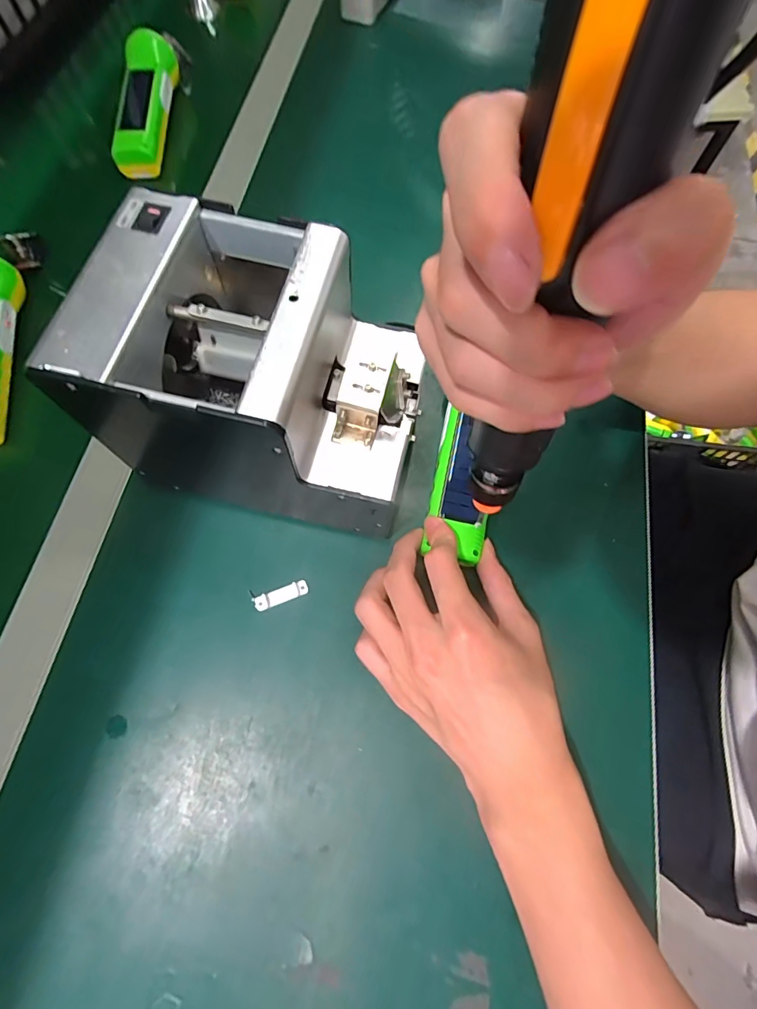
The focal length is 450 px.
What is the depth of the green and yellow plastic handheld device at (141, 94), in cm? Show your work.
Edge pixels: (155, 30), (134, 180)
True span ≈ 16.0 cm
Apparent span = sqrt((155 - 134)^2 + (180 - 30)^2) = 151 px
Distance = focal length * true span / apparent span = 450 * 16.0 / 151 = 47.7 cm
